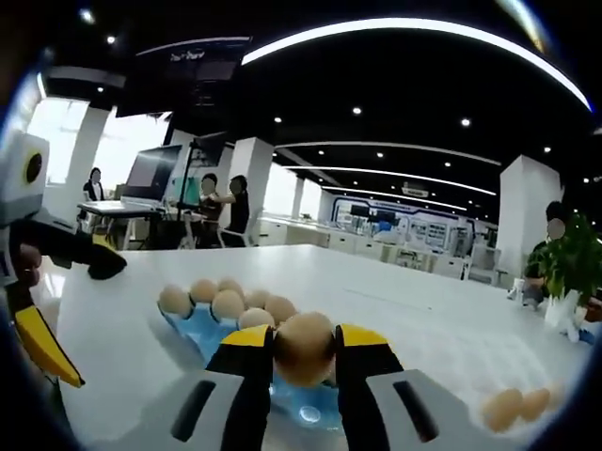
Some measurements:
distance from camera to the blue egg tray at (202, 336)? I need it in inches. Approximately 6.3 inches.
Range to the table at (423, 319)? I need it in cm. Approximately 34.3 centimeters.
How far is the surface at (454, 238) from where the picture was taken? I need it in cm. Approximately 262.8 centimeters.
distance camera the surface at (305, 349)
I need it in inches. Approximately 3.7 inches.
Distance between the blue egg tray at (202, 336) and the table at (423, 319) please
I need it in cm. Approximately 41.2 centimeters.
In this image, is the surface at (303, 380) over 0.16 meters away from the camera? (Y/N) N.
